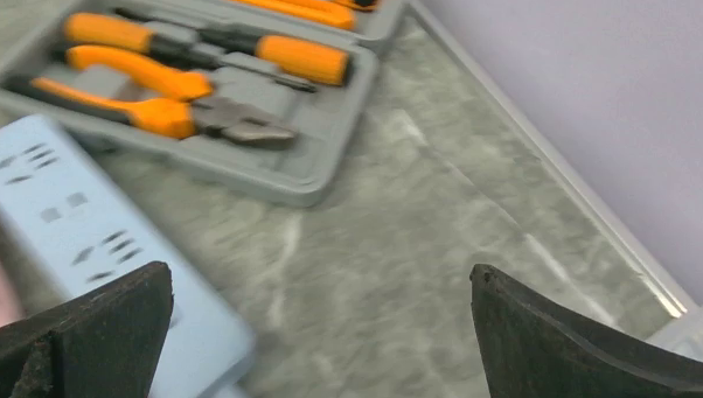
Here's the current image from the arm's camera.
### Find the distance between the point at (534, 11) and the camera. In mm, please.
Approximately 338mm.

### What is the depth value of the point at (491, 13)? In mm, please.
Approximately 374mm.

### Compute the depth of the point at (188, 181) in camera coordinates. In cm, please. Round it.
Approximately 27cm.

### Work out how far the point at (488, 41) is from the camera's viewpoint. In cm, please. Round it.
Approximately 38cm.

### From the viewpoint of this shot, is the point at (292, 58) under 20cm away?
No.

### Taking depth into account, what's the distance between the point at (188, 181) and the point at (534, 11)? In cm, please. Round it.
Approximately 25cm.

